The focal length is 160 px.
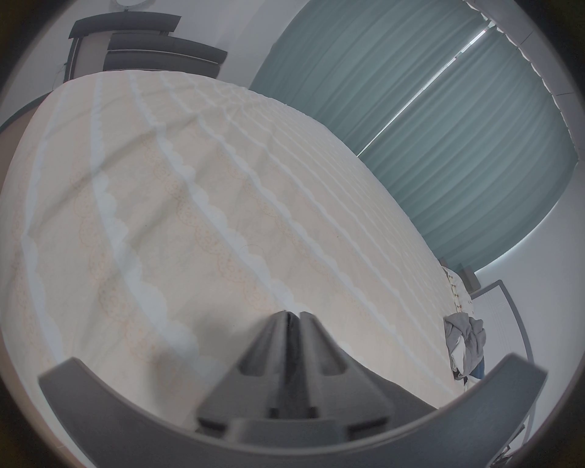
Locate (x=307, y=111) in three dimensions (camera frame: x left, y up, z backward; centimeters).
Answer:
(-15.9, 125.3, -136.6)

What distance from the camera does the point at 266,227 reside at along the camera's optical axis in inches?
6.14

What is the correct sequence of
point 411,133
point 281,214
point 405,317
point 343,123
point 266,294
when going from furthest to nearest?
point 343,123 > point 411,133 > point 405,317 > point 281,214 > point 266,294

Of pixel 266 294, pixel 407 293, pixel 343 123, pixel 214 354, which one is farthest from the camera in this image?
pixel 343 123

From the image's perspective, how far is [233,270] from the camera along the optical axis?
0.113 meters

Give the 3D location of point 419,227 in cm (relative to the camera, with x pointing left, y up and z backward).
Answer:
(-122.3, 5.9, -126.2)

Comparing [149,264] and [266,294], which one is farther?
[266,294]

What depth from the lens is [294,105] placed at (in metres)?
1.397

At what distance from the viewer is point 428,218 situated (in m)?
1.186

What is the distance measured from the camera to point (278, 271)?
13.7 centimetres

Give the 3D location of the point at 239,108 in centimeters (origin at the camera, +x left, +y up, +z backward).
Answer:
(12.3, 29.6, -30.3)

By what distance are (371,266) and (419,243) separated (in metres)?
0.743

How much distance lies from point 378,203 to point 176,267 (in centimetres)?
61.3

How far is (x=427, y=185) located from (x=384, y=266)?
1.399 m

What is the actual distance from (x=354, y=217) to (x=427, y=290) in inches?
14.88

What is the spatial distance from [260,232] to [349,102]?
165.7 centimetres

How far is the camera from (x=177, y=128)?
15.0cm

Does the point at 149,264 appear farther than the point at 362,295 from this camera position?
No

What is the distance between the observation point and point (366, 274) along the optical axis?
216 millimetres

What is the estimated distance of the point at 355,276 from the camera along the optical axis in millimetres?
198

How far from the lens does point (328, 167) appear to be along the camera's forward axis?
1.306 ft

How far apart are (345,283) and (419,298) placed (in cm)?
29.9

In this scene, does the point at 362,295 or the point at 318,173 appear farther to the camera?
the point at 318,173
